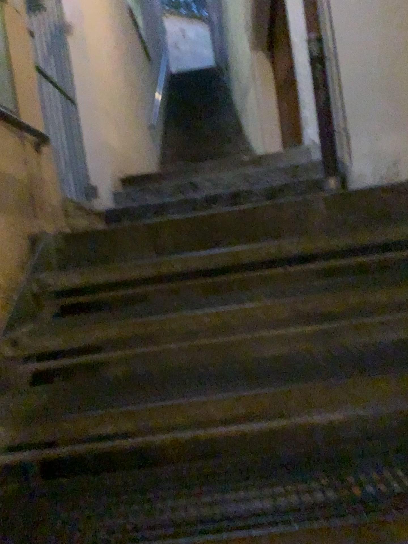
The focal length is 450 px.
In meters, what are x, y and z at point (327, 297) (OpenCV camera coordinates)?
(0.41, 0.10, 1.50)

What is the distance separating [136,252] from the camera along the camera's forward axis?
2012 millimetres

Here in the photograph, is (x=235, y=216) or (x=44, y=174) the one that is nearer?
(x=235, y=216)

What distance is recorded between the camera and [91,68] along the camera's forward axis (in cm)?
383

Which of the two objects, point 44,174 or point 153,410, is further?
point 44,174

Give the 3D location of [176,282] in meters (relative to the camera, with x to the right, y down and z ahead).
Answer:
(-0.10, 0.06, 1.78)

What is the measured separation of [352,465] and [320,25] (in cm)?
318

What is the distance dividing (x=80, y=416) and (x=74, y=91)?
116 inches

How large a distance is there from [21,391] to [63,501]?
0.38 m

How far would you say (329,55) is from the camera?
3.20 meters

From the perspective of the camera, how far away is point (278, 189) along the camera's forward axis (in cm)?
336

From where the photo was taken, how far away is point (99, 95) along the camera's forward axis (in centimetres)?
394

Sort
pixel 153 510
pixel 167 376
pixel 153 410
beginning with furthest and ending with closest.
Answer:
pixel 167 376 → pixel 153 410 → pixel 153 510

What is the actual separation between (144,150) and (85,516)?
415 centimetres

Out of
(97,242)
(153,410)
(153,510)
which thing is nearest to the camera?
(153,510)

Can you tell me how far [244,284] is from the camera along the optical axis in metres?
1.79

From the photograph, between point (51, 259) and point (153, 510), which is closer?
point (153, 510)

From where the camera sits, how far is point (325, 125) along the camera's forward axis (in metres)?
3.55

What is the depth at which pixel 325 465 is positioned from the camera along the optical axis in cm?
115

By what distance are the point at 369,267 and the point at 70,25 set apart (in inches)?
119

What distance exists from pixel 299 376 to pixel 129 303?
83 cm

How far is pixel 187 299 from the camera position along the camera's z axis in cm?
184

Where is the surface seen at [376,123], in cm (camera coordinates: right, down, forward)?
(100, -83, 263)
